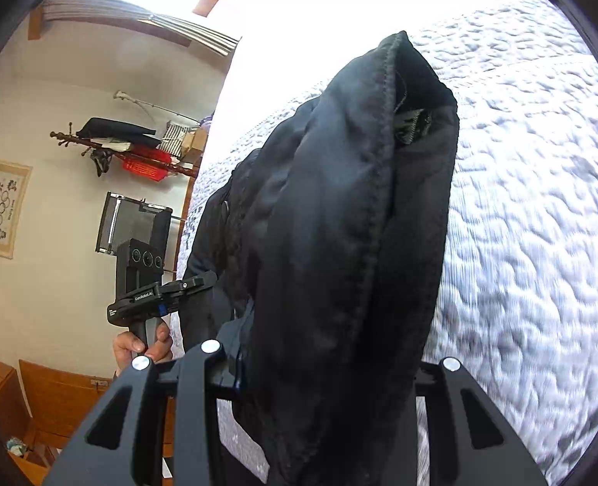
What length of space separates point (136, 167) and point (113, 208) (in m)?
0.630

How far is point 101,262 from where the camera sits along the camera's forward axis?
5.209 feet

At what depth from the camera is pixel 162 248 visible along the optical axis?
1.616 m

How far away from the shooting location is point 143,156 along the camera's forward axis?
62.82 inches

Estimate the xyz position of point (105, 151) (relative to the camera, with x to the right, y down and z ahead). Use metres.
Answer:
(-1.539, -0.738, 1.314)

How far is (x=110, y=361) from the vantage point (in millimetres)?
1563

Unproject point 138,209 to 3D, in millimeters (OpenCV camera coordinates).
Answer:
(-1219, -257, 1495)

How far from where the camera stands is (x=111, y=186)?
1.607 metres

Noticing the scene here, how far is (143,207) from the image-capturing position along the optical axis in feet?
5.128

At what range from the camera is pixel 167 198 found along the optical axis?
2.036 m

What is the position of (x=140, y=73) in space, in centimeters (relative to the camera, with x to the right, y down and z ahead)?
(-147.6, -159.1, 139.7)

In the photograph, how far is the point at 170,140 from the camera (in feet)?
6.212

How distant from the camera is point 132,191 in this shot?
1.767 m
